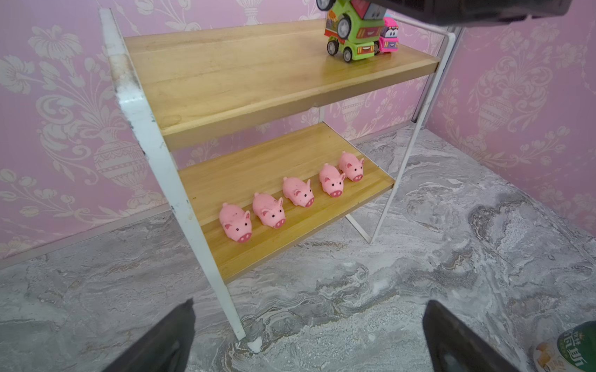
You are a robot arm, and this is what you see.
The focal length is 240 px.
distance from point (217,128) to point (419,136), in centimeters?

77.2 centimeters

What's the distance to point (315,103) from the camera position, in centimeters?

18.3 centimeters

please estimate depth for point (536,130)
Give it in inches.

22.8 inches

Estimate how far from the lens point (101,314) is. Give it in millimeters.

389 millimeters

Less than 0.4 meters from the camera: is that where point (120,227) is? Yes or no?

no

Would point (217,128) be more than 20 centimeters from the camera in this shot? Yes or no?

no

